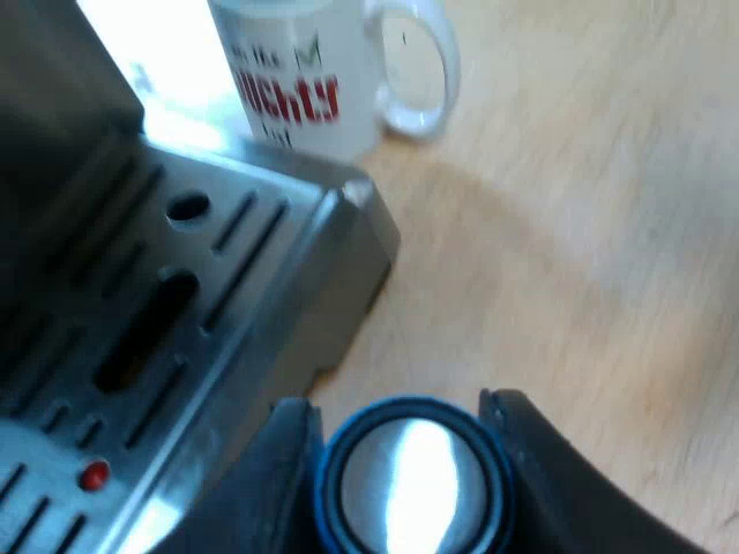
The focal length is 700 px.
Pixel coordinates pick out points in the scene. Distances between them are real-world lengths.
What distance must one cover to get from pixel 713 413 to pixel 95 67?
0.973 feet

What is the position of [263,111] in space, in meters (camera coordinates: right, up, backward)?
(-0.058, 0.093, -0.357)

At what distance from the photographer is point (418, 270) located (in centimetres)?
33.7

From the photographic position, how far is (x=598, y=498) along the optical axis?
0.081m

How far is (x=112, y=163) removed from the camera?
1.045 feet

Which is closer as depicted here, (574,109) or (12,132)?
(12,132)

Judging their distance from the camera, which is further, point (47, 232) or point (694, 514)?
point (47, 232)

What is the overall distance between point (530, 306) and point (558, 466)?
23.5 centimetres

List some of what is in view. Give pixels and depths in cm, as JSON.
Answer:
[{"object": "blue tamper", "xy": [410, 485], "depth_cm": 8.9}]

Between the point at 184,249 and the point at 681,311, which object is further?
the point at 681,311

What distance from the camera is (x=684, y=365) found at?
29.4 cm

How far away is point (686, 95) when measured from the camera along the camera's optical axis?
1.254ft

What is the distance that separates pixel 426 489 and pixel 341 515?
0.011 m

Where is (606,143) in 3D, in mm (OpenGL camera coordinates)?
(119, 79, -370)

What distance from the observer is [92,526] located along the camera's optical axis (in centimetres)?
22.5

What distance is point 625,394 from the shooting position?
29.0cm

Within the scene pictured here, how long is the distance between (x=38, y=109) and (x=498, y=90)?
240mm

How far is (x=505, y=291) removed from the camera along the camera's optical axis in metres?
0.325
